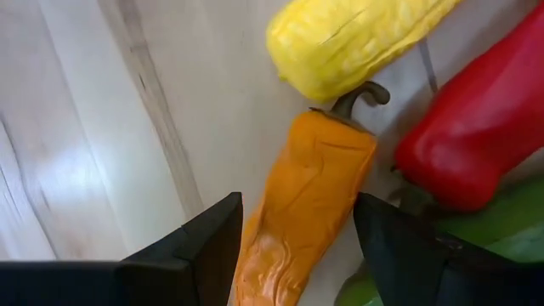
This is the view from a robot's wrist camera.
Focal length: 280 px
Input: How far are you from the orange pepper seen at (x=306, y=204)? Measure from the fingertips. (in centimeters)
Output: 0.5 centimeters
